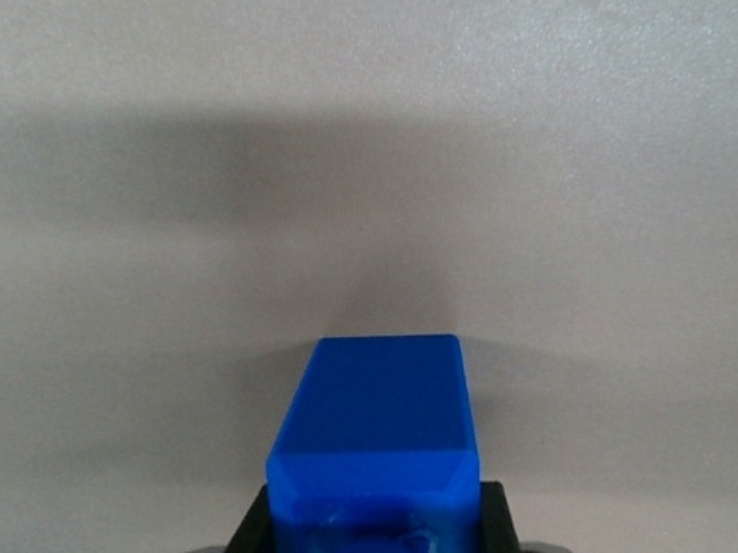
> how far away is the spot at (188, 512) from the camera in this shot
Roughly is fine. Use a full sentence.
The camera sees the spot at (188, 512) at a depth of 8 inches.
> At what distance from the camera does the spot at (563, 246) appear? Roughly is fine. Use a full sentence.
From where the picture was taken, the spot at (563, 246) is about 7 inches away.
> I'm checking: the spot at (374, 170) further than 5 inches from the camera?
yes
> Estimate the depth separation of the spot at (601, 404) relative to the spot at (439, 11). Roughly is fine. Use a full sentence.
The distance from the camera to the spot at (601, 404) minus the distance to the spot at (439, 11) comes out to 1 inch.
